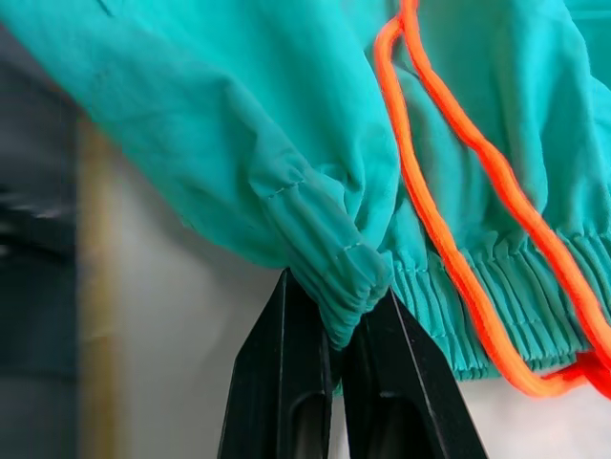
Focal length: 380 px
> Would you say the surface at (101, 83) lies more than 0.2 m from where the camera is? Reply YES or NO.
NO
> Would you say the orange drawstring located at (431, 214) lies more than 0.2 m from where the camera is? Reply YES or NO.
NO
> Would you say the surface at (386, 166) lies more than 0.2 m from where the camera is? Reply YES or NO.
NO
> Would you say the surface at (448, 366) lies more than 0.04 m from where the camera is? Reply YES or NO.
YES
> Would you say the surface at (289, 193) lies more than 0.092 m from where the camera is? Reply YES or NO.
NO
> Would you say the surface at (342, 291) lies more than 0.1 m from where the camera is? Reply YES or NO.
NO
